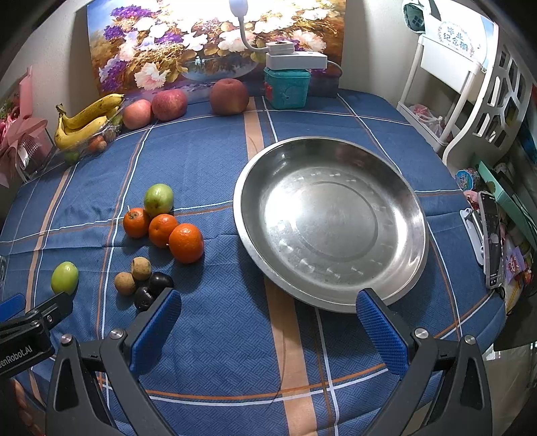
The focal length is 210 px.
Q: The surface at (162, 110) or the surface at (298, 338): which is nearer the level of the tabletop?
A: The surface at (298, 338)
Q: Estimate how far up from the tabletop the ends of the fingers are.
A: About 0.066 meters
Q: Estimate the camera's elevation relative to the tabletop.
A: About 0.196 meters
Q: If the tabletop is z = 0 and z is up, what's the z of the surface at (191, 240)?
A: About 0.028 meters
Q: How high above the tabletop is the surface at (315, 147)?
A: About 0.021 meters
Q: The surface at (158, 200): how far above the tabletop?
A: About 0.032 meters
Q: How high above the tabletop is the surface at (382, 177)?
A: About 0.016 meters
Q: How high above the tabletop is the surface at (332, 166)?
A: About 0.000 meters
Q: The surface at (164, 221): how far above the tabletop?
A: About 0.025 meters
